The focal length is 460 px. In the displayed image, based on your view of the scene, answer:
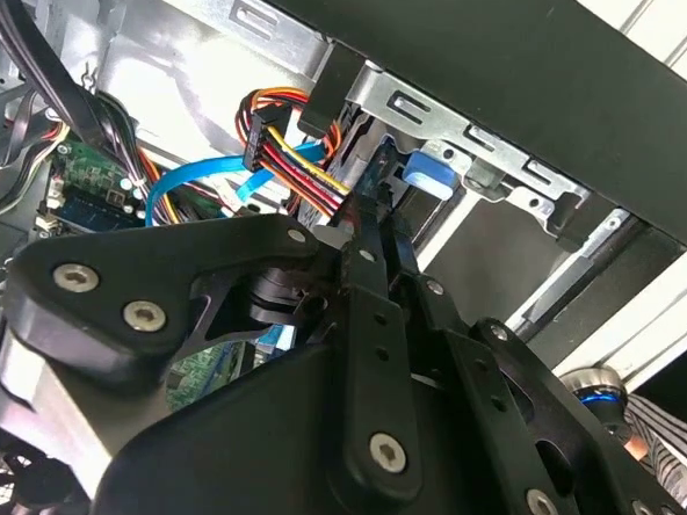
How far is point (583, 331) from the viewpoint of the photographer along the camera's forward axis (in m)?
0.167

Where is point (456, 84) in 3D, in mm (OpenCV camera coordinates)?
(30, -45, 120)

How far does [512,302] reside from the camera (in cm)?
18.1

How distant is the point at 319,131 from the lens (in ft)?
0.427

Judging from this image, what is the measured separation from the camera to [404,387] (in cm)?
7.6

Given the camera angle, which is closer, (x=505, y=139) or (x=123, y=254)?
(x=123, y=254)

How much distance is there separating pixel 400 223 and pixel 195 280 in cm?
8.6

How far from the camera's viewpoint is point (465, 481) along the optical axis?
0.242 feet

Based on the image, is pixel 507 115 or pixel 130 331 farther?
pixel 507 115

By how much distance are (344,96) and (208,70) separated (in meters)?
0.190

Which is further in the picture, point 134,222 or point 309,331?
point 134,222

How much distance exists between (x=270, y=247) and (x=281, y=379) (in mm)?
35

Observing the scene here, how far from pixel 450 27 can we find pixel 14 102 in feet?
0.692

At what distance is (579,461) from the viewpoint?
92 mm

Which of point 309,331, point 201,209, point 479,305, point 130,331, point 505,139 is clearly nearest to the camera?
point 130,331

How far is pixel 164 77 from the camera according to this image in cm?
28.3

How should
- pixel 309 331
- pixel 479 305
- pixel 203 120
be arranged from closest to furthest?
1. pixel 309 331
2. pixel 479 305
3. pixel 203 120

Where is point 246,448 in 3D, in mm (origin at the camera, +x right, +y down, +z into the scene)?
(-13, 26, 63)

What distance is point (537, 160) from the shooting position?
13.6cm

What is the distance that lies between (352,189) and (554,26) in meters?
0.072

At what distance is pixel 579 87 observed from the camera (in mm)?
120

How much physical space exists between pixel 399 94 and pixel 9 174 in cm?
30.1

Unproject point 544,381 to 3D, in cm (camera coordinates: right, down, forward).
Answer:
(4.6, 2.8, 10.6)
